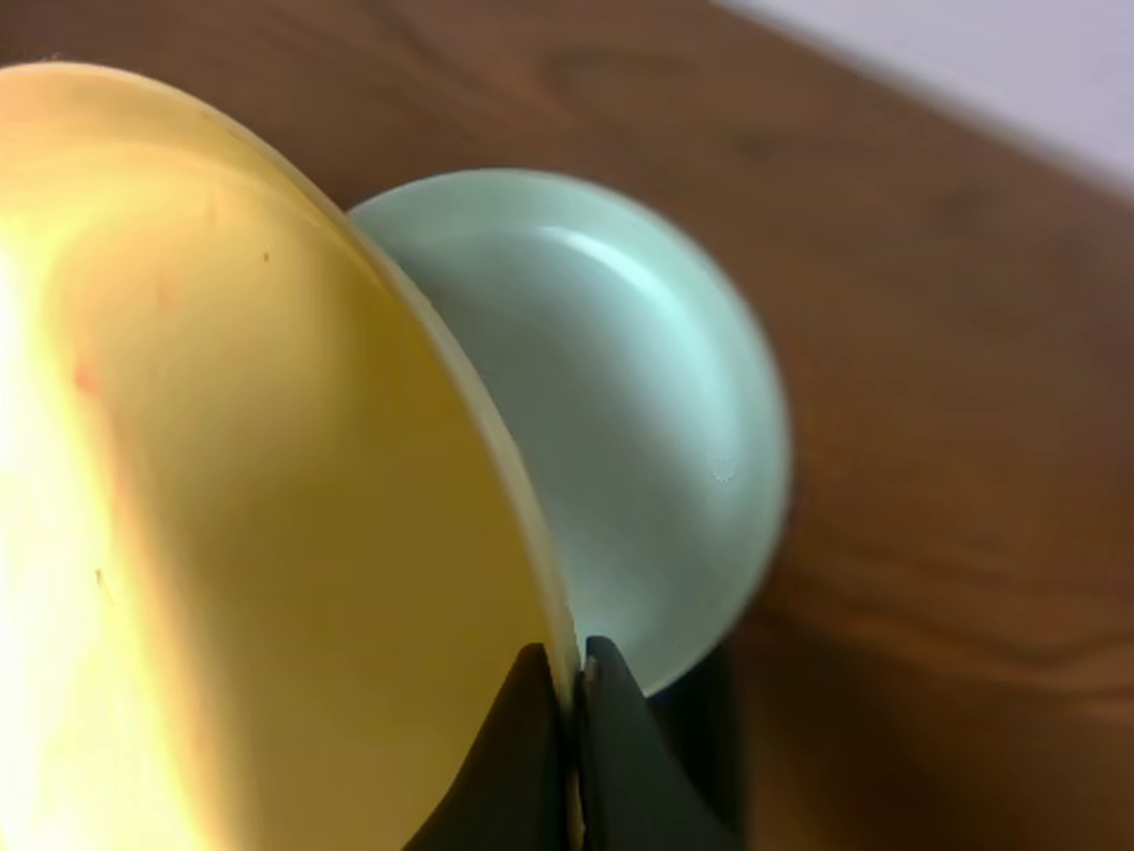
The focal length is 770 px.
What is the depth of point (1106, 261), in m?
0.49
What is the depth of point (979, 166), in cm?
47.3
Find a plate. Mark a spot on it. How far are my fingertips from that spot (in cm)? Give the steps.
Where the fingertips would meet: at (546, 704), depth ≈ 9.5 cm
Plate: at (598, 320), depth ≈ 29.3 cm
Ahead = object depth − fingertip depth = 29.3 − 9.5 = 19.8 cm
Right of the fingertips ≈ 1.9 cm
Down from the fingertips ≈ -7.4 cm
Distance = √(ahead² + right² + down²) = √(19.8² + 1.9² + (-7.4)²) = 21.2 cm
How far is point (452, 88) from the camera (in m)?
0.35
